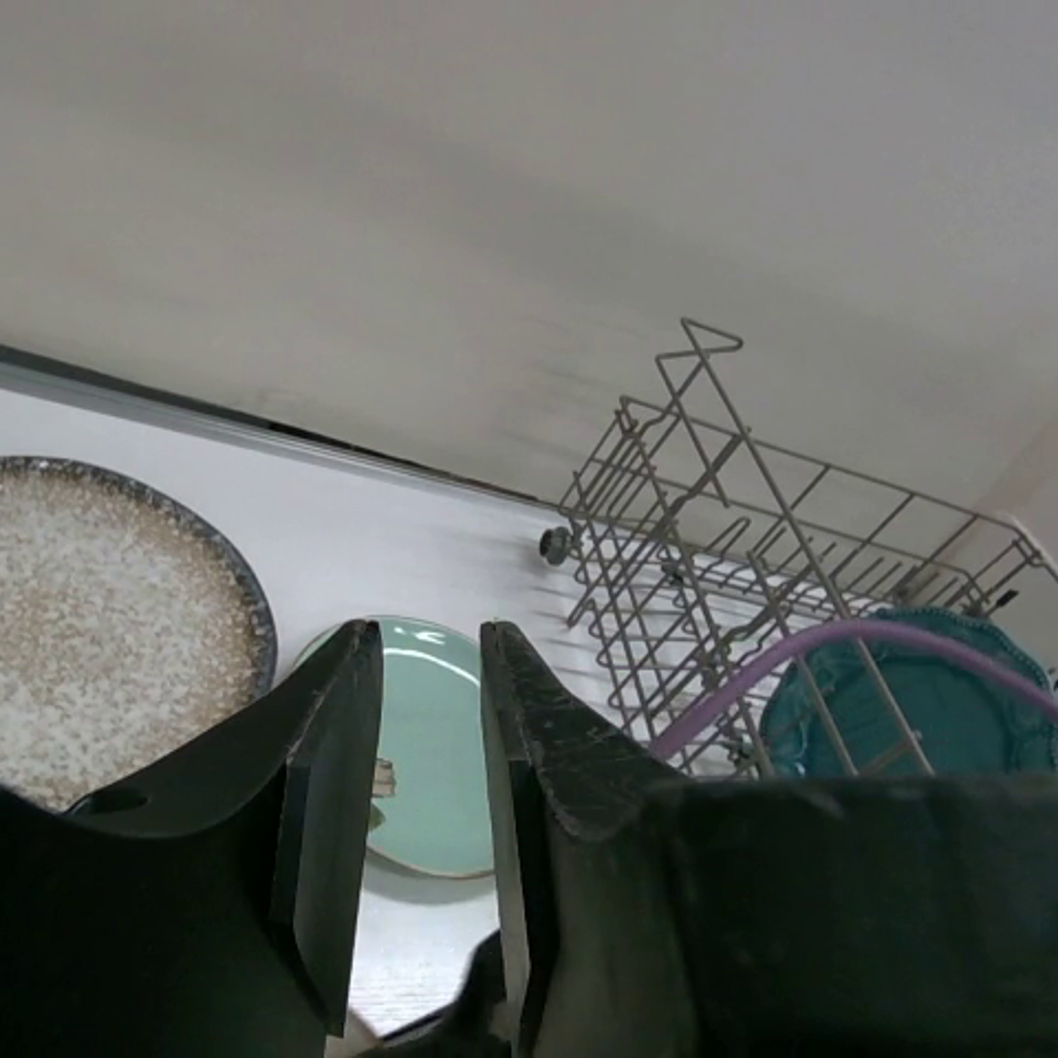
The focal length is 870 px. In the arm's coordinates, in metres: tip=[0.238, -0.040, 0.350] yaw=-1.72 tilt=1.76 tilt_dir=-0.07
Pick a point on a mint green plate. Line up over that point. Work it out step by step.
Mint green plate: at (428, 730)
Spot straight below the gripper: below the image
Offset right in the image ≈ 0.127 m
Offset up in the image ≈ 0.265 m
Image right, in the arm's axes = (cos(yaw), sin(yaw)) = (cos(-1.72), sin(-1.72)) = (-0.149, -0.989)
Image up, in the arm's axes = (-sin(yaw), cos(yaw)) = (0.989, -0.149)
Move = offset right × image right + offset up × image up = 0.127 × (-0.149, -0.989) + 0.265 × (0.989, -0.149) = (0.243, -0.165) m
New position = tip + move = (0.238, -0.040) + (0.243, -0.165) = (0.481, -0.205) m
Length of the move = √(0.243² + (-0.165)²) = 0.294 m
Lined up already (within 0.02 m)? 0.294 ≥ 0.02, so no
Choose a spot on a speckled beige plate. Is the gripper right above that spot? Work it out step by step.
Speckled beige plate: at (3, 629)
Spot straight below the gripper: below the image
Offset right in the image ≈ -0.143 m
Offset up in the image ≈ 0.254 m
Image right, in the arm's axes = (cos(yaw), sin(yaw)) = (cos(-1.72), sin(-1.72)) = (-0.149, -0.989)
Image up, in the arm's axes = (-sin(yaw), cos(yaw)) = (0.989, -0.149)
Move = offset right × image right + offset up × image up = -0.143 × (-0.149, -0.989) + 0.254 × (0.989, -0.149) = (0.273, 0.104) m
New position = tip + move = (0.238, -0.040) + (0.273, 0.104) = (0.511, 0.064) m
Length of the move = √(0.273² + 0.104²) = 0.292 m
Lined up (within 0.02 m)? 0.292 ≥ 0.02, so no
